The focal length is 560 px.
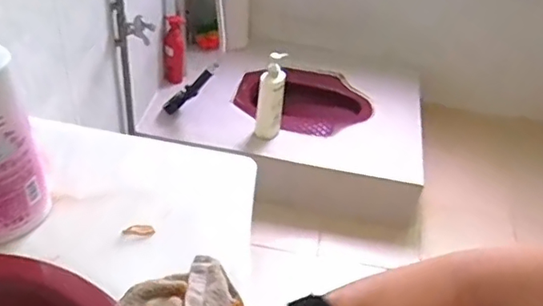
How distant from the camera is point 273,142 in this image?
1.755 meters

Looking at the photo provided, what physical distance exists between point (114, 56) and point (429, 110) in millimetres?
1359

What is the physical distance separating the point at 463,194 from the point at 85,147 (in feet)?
4.362

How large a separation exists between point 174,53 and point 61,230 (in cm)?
134.1

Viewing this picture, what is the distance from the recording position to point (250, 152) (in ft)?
5.615

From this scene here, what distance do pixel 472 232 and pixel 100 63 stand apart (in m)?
1.230

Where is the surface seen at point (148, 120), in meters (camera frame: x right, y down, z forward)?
(-0.375, -0.099, 1.710)

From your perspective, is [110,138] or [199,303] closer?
[199,303]

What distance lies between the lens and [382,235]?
180.2 centimetres

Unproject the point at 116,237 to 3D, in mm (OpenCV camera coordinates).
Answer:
(-173, 94, 626)

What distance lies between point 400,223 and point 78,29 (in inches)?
43.16

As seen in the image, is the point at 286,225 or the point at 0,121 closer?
the point at 0,121

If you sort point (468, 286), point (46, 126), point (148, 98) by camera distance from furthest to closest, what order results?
point (148, 98) > point (46, 126) > point (468, 286)

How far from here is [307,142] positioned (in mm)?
1798

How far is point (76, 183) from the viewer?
0.696 meters

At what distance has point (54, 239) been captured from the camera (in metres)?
0.614

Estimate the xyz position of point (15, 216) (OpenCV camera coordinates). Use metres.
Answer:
(-0.272, 0.068, 0.596)

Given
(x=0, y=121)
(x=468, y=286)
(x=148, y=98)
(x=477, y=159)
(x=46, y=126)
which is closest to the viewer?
(x=468, y=286)

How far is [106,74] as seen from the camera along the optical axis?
4.720ft

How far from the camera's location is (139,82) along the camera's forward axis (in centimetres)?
161.8

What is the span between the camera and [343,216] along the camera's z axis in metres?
1.802

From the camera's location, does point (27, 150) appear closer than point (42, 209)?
Yes

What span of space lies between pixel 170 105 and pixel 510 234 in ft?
3.748
